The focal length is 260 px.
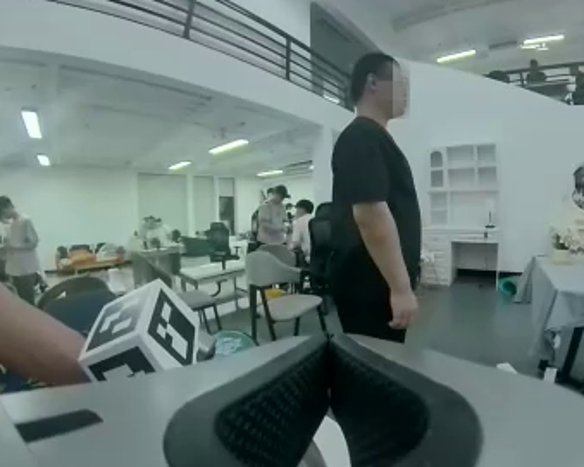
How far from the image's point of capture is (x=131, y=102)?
10.634 feet

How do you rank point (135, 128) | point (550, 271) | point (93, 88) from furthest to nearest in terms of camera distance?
point (135, 128) > point (93, 88) > point (550, 271)

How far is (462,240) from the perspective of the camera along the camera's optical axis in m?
3.366

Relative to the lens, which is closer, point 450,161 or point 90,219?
point 450,161

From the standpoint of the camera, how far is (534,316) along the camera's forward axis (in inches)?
45.03

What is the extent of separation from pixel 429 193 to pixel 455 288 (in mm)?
1550

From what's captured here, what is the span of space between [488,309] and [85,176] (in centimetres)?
832.2

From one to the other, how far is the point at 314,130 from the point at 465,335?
146.80 inches

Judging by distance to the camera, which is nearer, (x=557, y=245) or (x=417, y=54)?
(x=557, y=245)

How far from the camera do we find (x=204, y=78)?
269.7 cm

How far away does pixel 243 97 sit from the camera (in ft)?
10.064

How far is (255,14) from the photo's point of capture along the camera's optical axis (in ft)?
10.724

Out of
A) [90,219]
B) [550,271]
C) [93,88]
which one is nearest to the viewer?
[550,271]

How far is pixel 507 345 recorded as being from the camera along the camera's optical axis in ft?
5.725

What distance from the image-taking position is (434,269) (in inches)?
145.43

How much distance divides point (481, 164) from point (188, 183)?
23.779 feet

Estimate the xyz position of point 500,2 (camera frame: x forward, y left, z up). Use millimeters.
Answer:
(3978, -5329, 6001)

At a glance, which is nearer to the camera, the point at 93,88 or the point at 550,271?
the point at 550,271

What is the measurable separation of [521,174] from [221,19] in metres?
4.887

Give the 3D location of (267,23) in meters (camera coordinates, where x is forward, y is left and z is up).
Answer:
(3.244, 0.449, 3.149)

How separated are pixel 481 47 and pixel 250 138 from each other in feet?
26.337

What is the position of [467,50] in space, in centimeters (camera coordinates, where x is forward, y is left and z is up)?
(620.7, -570.1, 599.1)

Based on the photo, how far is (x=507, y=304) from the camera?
2540 millimetres
